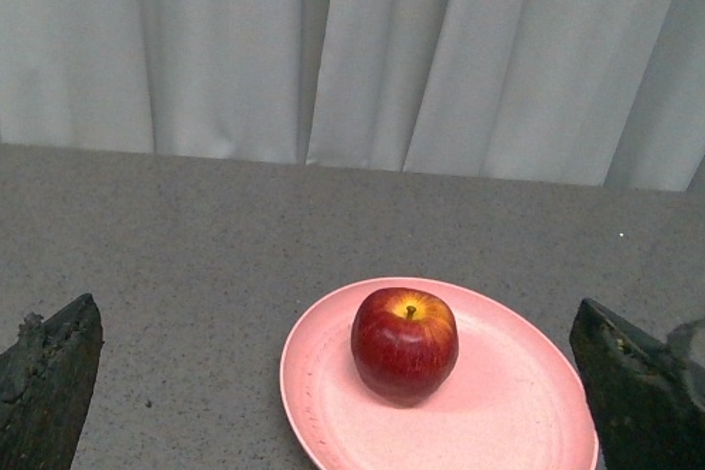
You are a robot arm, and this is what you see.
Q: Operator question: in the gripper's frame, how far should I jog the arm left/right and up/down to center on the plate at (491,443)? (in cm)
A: Move the gripper 14.1 cm right and 27.4 cm down.
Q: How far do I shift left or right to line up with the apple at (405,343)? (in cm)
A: Best guess: 7.7 cm right.
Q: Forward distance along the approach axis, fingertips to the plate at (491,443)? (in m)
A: 0.184 m or so.
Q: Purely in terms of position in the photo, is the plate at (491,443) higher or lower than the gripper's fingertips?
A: In the photo, the plate at (491,443) appears lower than the gripper's fingertips.
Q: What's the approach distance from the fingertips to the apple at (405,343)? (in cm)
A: Estimated 21.4 cm.
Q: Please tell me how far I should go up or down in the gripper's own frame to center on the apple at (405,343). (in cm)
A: The up/down offset of the apple at (405,343) from the tool axis, in the end effector's frame, is 20.6 cm down.
